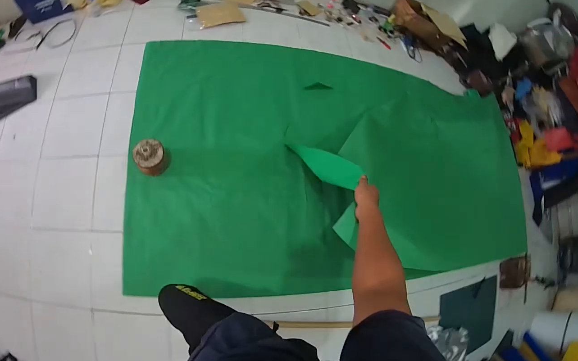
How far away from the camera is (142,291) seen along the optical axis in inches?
41.34

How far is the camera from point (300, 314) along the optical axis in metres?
1.11

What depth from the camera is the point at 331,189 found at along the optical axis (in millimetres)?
1527

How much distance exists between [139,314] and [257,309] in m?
0.55

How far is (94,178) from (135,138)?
296mm

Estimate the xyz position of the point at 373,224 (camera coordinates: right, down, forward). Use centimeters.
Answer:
(16.5, 8.1, 51.3)

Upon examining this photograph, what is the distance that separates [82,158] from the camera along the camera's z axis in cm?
113.1

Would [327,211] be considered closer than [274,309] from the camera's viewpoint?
No

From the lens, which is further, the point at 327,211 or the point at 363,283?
the point at 327,211

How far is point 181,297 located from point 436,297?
5.234 feet

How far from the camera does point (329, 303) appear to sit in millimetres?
1290

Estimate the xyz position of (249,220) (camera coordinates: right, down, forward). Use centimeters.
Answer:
(-18.3, 18.5, 127.5)

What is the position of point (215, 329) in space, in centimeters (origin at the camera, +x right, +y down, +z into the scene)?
(-13.8, 30.2, 48.6)

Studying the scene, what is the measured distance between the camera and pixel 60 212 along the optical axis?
3.373 feet

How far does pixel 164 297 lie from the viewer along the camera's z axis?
681 millimetres

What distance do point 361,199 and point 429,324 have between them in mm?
1454

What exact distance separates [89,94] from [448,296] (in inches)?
97.31

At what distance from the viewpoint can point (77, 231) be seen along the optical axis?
1.03 m

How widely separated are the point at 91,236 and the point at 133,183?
1.127ft

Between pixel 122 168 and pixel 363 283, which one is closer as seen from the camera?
pixel 363 283

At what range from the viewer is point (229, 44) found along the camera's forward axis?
5.205 feet
